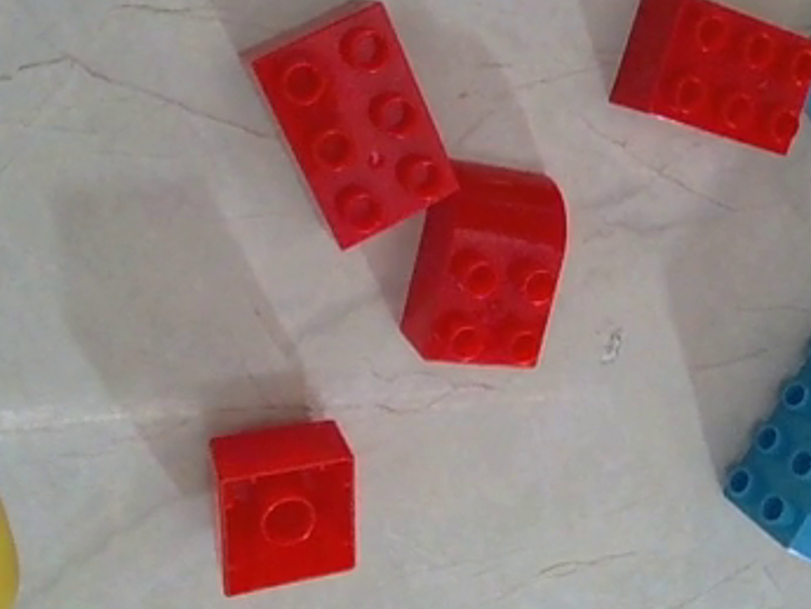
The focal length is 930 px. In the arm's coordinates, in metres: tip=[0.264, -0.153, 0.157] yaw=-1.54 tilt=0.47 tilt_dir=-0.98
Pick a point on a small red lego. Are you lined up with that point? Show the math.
Small red lego: pixel (492, 250)
Where the gripper would land: (234, 223)
Error right in the picture ~ 0.057 m
Error up in the picture ~ -0.009 m
Picture right, in the arm's axes = (cos(yaw), sin(yaw)) = (cos(-1.54), sin(-1.54)) = (0.031, -1.000)
Picture up, in the arm's axes = (-sin(yaw), cos(yaw)) = (1.000, 0.031)
Move = error right * picture right + error up * picture up = 0.057 * (0.031, -1.000) + (-0.009) * (1.000, 0.031) = (-0.007, -0.057) m
Target = tip + move = (0.264, -0.153) + (-0.007, -0.057) = (0.257, -0.210) m
Length of the move = sqrt((-0.007)**2 + (-0.057)**2) = 0.057 m
Lined up (within 0.02 m)? 0.057 >= 0.02, so no
